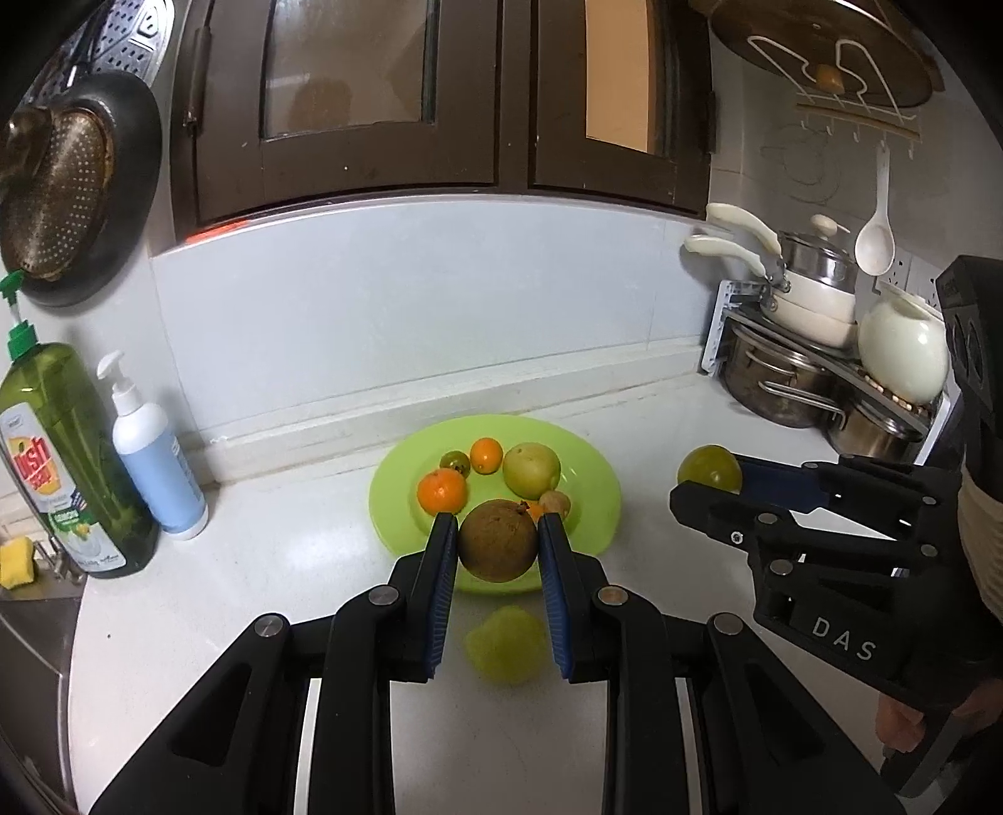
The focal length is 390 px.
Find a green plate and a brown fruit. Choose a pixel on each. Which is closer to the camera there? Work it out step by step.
Green plate: at (590, 502), depth ≈ 32.9 cm
Brown fruit: at (499, 541), depth ≈ 11.0 cm
Compare the depths: 11.0 < 32.9
Closer: brown fruit
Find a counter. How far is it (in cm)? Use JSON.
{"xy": [283, 565], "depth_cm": 27.2}
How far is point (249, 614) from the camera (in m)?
0.228
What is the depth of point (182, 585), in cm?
23.3
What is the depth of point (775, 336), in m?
0.434
